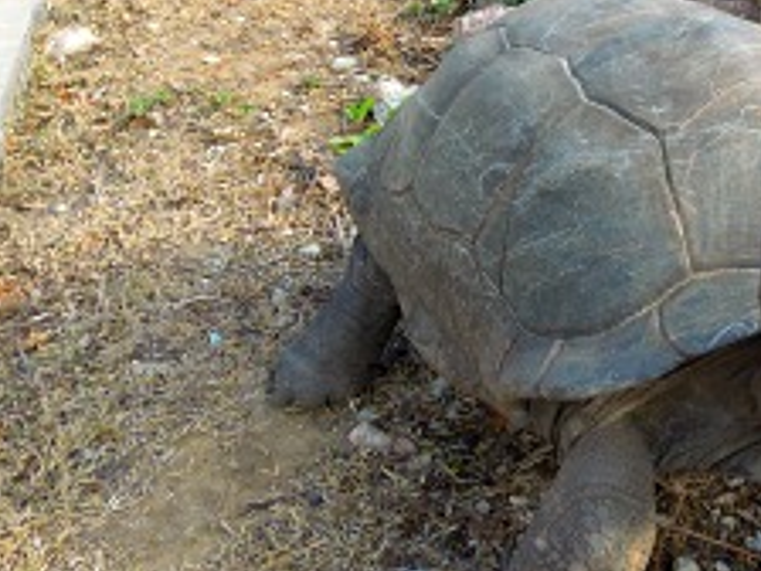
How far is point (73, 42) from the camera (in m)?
3.703
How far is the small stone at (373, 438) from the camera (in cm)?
225.8
